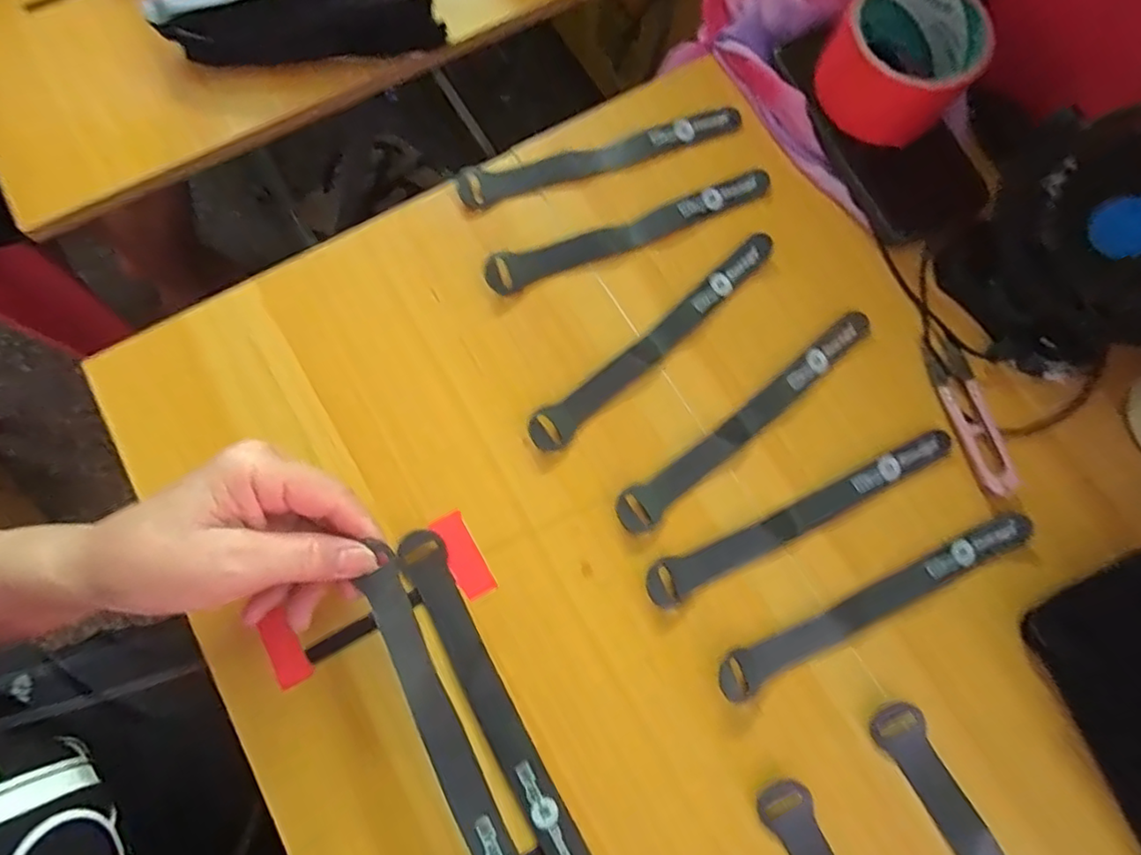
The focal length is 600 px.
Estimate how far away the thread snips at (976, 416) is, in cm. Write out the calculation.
Endpoints: (930, 334), (1008, 498)
True size: about 10.6 cm
Apparent size = sqrt((1008 - 930)^2 + (498 - 334)^2) = 182 px
Depth = focal length * true size / apparent size = 600 * 10.6 / 182 = 34.9 cm
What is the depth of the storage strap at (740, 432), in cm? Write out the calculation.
Endpoints: (620, 524), (861, 314)
True size: about 18.7 cm
Apparent size = sqrt((861 - 620)^2 + (524 - 314)^2) = 320 px
Depth = focal length * true size / apparent size = 600 * 18.7 / 320 = 35.1 cm
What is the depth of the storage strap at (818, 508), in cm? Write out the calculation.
Endpoints: (648, 593), (951, 441)
True size: about 19.2 cm
Apparent size = sqrt((951 - 648)^2 + (593 - 441)^2) = 339 px
Depth = focal length * true size / apparent size = 600 * 19.2 / 339 = 34.0 cm
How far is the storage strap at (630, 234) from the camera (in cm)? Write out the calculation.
Endpoints: (485, 279), (769, 188)
True size: about 18.9 cm
Apparent size = sqrt((769 - 485)^2 + (279 - 188)^2) = 298 px
Depth = focal length * true size / apparent size = 600 * 18.9 / 298 = 38.1 cm
